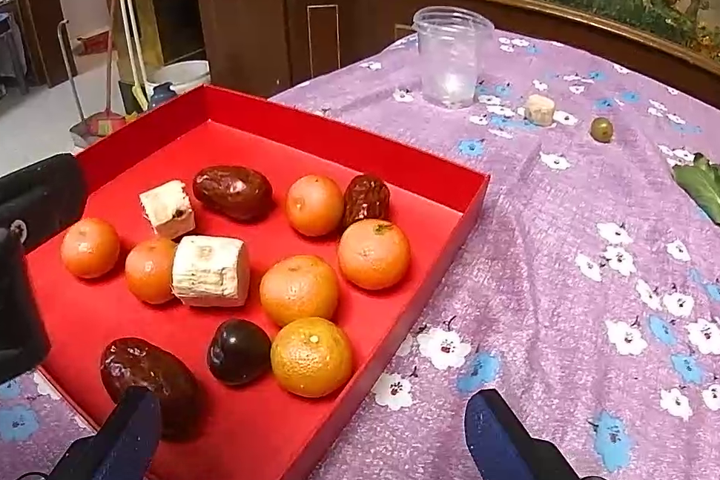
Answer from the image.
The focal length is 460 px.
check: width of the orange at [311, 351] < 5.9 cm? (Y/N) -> Y
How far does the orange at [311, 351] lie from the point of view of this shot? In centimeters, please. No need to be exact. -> 17 cm
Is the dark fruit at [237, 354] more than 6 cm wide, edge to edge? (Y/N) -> N
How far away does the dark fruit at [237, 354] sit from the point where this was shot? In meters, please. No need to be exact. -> 0.18 m
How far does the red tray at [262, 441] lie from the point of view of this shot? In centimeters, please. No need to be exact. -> 17 cm
